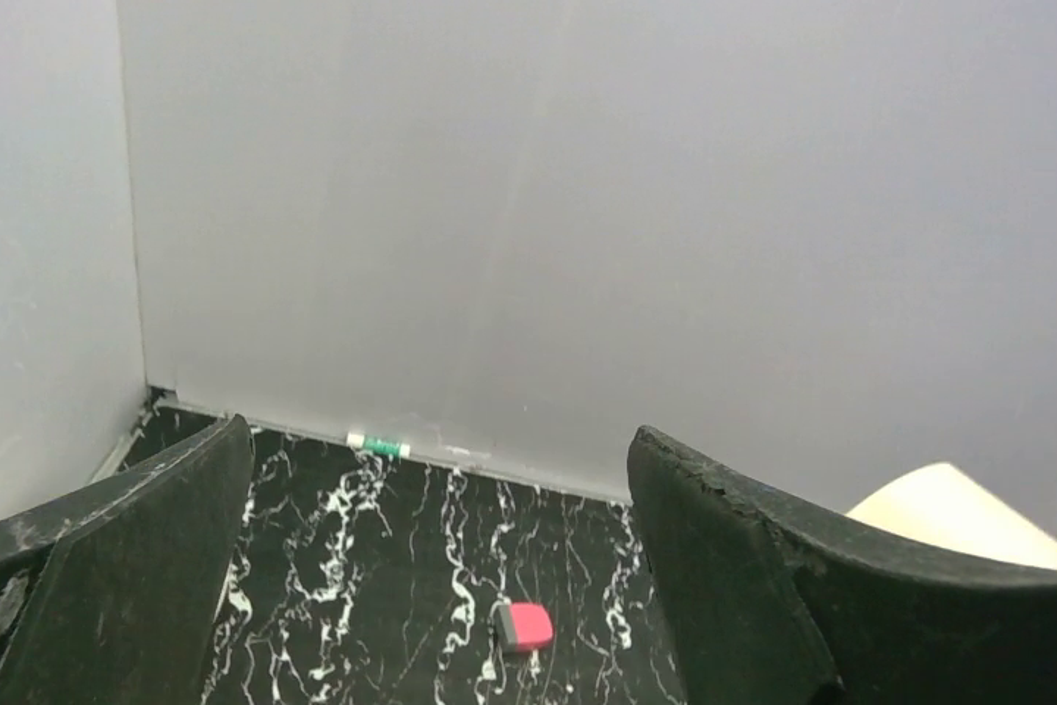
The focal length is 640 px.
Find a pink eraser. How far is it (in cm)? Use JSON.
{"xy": [523, 623], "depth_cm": 62.1}
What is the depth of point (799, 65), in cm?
54.9
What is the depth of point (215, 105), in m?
0.60
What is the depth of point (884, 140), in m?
0.58
